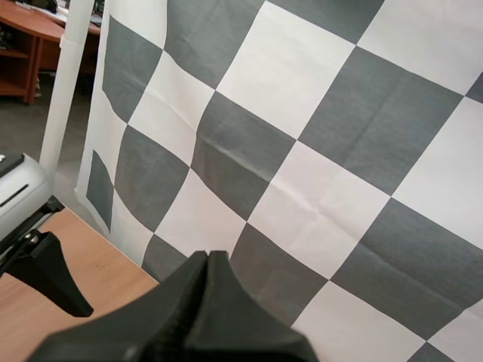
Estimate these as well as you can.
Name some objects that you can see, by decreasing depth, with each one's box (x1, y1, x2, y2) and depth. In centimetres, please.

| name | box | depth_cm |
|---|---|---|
| brown wooden desk | [0, 0, 100, 104] | 179.8 |
| white pole | [40, 0, 94, 184] | 58.5 |
| brown wooden desk | [0, 209, 157, 362] | 53.9 |
| checkered fabric sheet | [77, 0, 483, 362] | 42.3 |

